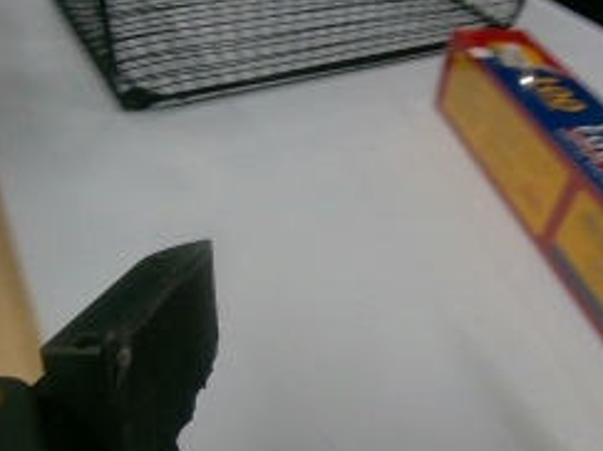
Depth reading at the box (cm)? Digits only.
21.9
